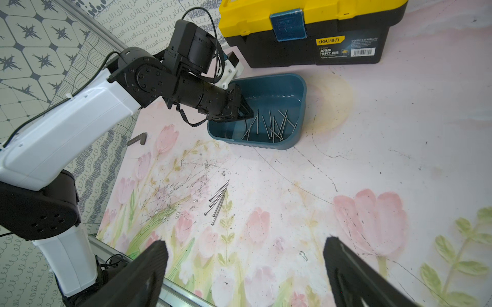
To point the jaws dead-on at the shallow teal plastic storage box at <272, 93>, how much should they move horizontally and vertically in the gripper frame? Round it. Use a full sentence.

Lining the jaws up with the shallow teal plastic storage box at <272, 93> requires a translation of 7 cm to the right and 1 cm up.

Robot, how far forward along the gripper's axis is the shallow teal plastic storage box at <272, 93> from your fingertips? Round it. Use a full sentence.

To be level with the shallow teal plastic storage box at <272, 93>, the gripper must still advance 41 cm.

